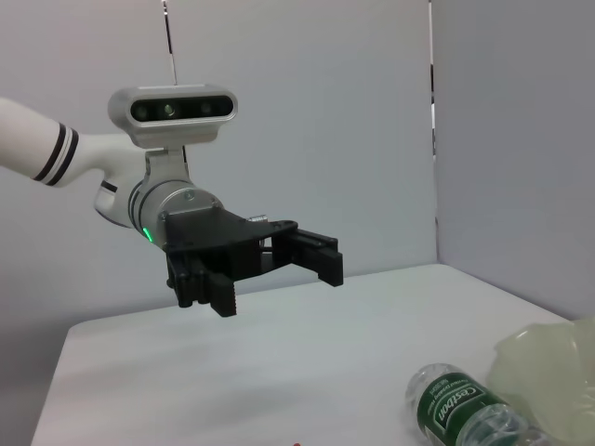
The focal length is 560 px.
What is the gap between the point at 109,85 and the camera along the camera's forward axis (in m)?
0.781

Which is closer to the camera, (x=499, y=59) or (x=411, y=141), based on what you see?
(x=499, y=59)

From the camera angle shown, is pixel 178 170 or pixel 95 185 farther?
pixel 95 185

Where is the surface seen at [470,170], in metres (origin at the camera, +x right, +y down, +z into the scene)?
(0.251, -0.081, 0.849)

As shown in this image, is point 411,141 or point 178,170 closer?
point 178,170

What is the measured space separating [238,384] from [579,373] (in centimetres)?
32.5

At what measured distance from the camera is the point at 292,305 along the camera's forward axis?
2.649 ft

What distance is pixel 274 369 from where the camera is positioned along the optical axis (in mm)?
609

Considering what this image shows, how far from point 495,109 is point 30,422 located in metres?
0.801

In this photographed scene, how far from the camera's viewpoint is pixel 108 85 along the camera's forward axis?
0.780 m

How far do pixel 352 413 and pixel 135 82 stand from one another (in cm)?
53.9

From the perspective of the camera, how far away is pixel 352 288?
0.859 meters

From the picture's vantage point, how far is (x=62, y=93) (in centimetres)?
76.6

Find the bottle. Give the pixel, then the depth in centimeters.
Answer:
[464, 409], 37.8 centimeters

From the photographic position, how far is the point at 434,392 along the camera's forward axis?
0.411 meters

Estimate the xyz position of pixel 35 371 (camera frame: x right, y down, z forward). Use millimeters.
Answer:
(-389, 214, 825)

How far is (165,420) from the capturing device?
525mm

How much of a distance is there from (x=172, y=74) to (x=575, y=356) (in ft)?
2.018
